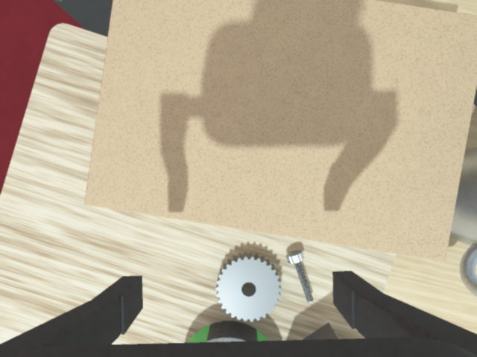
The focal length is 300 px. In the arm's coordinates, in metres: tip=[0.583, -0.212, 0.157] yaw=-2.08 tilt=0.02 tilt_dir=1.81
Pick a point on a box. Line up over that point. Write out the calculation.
Box: at (288, 118)
Where the gripper would land: (239, 237)
Error right in the image ~ 0.037 m
Error up in the image ~ 0.094 m
Image right, in the arm's axes = (cos(yaw), sin(yaw)) = (cos(-2.08), sin(-2.08)) = (-0.487, -0.873)
Image up, in the arm's axes = (-sin(yaw), cos(yaw)) = (0.873, -0.487)
Move = error right * image right + error up * image up = 0.037 * (-0.487, -0.873) + 0.094 * (0.873, -0.487) = (0.064, -0.078) m
Target = tip + move = (0.583, -0.212) + (0.064, -0.078) = (0.647, -0.290) m
Distance to move = sqrt(0.064**2 + (-0.078)**2) = 0.101 m
Lined up already (within 0.02 m)? 0.101 >= 0.02, so no
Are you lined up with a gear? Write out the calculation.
Gear: at (253, 296)
Where the gripper would land: (239, 237)
Error right in the image ~ 0.011 m
Error up in the image ~ -0.044 m
Image right, in the arm's axes = (cos(yaw), sin(yaw)) = (cos(-2.08), sin(-2.08)) = (-0.487, -0.873)
Image up, in the arm's axes = (-sin(yaw), cos(yaw)) = (0.873, -0.487)
Move = error right * image right + error up * image up = 0.011 * (-0.487, -0.873) + (-0.044) * (0.873, -0.487) = (-0.044, 0.012) m
Target = tip + move = (0.583, -0.212) + (-0.044, 0.012) = (0.539, -0.200) m
Distance to move = sqrt((-0.044)**2 + 0.012**2) = 0.046 m
Lined up (within 0.02 m)? 0.046 >= 0.02, so no
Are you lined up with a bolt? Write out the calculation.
Bolt: at (296, 259)
Where the gripper would land: (239, 237)
Error right in the image ~ 0.046 m
Error up in the image ~ -0.015 m
Image right, in the arm's axes = (cos(yaw), sin(yaw)) = (cos(-2.08), sin(-2.08)) = (-0.487, -0.873)
Image up, in the arm's axes = (-sin(yaw), cos(yaw)) = (0.873, -0.487)
Move = error right * image right + error up * image up = 0.046 * (-0.487, -0.873) + (-0.015) * (0.873, -0.487) = (-0.035, -0.033) m
Target = tip + move = (0.583, -0.212) + (-0.035, -0.033) = (0.548, -0.245) m
Distance to move = sqrt((-0.035)**2 + (-0.033)**2) = 0.048 m
Lined up (within 0.02 m)? 0.048 >= 0.02, so no
